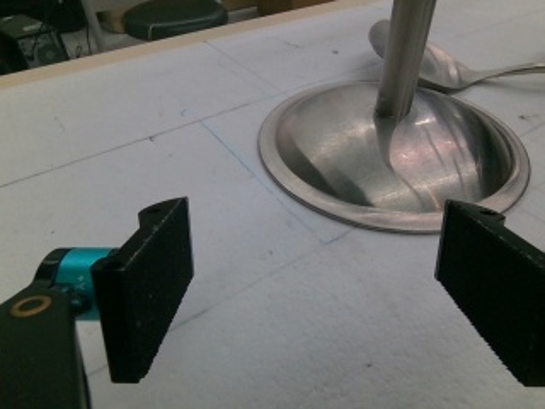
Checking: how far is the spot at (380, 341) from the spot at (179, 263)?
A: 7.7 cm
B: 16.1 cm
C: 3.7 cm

A

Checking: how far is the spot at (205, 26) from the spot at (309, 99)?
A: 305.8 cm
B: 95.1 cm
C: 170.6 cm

B

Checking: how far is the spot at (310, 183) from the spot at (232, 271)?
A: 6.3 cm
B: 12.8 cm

A

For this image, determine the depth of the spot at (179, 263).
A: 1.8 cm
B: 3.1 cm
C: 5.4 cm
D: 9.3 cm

D

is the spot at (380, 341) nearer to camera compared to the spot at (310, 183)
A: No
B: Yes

B

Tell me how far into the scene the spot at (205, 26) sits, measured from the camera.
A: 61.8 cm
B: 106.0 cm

B

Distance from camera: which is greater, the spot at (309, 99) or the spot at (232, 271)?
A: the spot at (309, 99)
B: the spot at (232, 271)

A

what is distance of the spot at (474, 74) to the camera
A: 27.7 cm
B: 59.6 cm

A

